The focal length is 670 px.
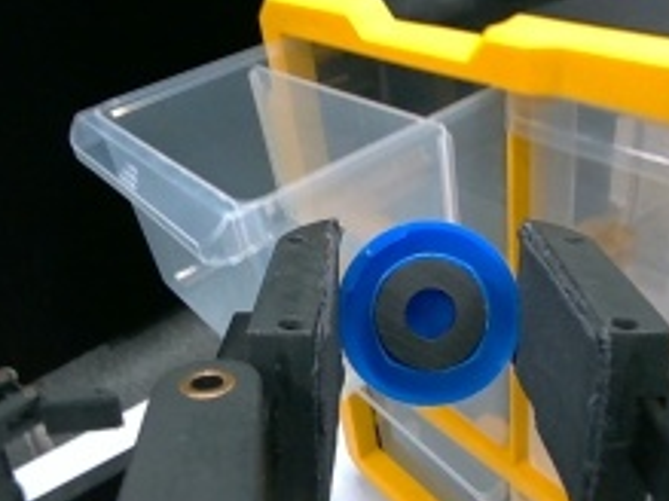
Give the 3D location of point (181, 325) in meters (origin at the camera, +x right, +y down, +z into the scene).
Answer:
(-0.344, 0.169, 1.537)

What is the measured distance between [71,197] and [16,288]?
204 millimetres

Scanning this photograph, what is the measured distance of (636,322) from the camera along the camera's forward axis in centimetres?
7.3

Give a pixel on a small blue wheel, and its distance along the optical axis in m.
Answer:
[426,313], 0.098 m

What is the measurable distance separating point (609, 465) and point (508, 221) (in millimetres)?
157

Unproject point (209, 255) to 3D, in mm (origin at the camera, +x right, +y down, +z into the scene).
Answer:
(-31, 1, 167)

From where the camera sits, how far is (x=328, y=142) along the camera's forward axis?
0.248m

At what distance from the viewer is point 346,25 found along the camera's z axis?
0.782ft

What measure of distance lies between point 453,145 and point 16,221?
121.9cm

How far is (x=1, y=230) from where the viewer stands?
4.071 feet

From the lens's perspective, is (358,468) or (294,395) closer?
(294,395)

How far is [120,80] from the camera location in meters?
1.256

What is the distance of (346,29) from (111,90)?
1.118 m

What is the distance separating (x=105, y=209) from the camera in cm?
134.1

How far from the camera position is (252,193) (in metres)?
0.299

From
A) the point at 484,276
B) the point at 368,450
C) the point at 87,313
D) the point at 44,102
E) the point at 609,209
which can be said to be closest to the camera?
the point at 484,276

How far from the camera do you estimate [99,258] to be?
1.374 meters

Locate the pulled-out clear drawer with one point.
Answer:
(233,166)

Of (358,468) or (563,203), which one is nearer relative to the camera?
(563,203)
